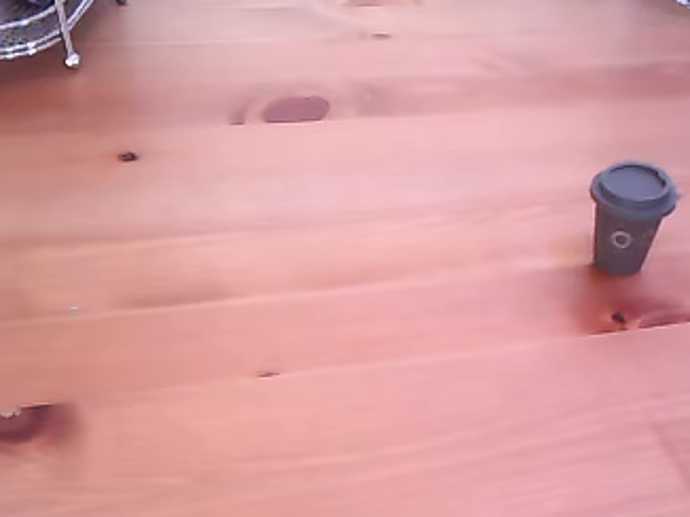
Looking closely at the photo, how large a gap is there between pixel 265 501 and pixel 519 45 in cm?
36.0

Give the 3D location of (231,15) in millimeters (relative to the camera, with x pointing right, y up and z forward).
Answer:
(-65, 143, 605)

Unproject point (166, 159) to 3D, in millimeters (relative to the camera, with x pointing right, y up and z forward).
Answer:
(-83, 46, 479)

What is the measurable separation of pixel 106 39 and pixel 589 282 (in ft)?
1.060

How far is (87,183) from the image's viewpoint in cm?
46.2

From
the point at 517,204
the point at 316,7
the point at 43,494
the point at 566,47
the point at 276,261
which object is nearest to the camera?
the point at 43,494

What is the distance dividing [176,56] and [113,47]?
0.116 ft

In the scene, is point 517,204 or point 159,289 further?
point 517,204

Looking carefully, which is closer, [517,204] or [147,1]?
[517,204]

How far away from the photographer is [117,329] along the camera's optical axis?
38.1cm

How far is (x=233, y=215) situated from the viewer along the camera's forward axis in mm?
442

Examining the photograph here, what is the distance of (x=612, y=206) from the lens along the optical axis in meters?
0.378

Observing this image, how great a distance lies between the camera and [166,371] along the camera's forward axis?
1.189 ft

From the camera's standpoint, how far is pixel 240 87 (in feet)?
1.756

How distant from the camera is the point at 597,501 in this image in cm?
30.6

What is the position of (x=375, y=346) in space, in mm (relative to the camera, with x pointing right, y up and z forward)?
(12, -34, 370)

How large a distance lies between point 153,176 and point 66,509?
193 mm

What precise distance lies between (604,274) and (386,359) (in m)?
0.108

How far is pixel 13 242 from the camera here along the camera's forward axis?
42.7 cm

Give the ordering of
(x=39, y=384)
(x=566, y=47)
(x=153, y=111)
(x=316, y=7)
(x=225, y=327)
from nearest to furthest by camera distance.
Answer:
(x=39, y=384), (x=225, y=327), (x=153, y=111), (x=566, y=47), (x=316, y=7)

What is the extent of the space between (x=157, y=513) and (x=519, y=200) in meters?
0.227

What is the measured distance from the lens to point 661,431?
1.080ft

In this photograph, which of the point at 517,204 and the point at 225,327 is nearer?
the point at 225,327
